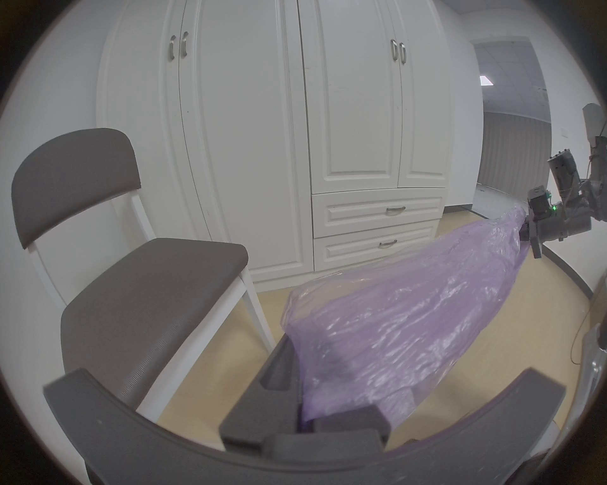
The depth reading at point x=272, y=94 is 15 inches.
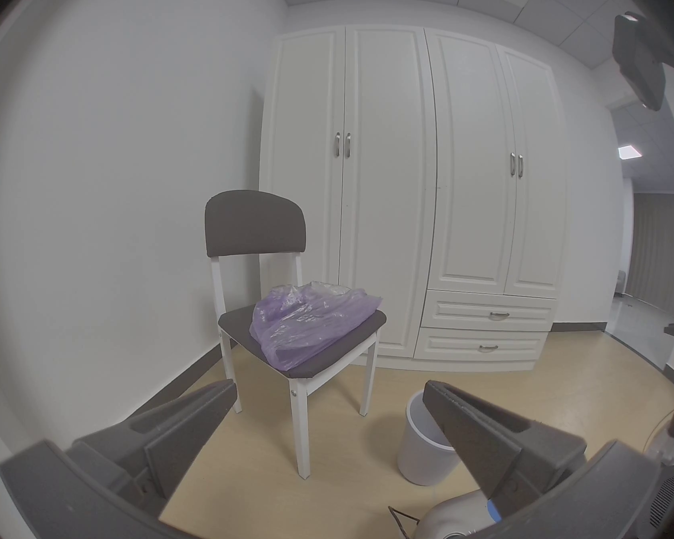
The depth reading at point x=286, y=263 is 38 inches.
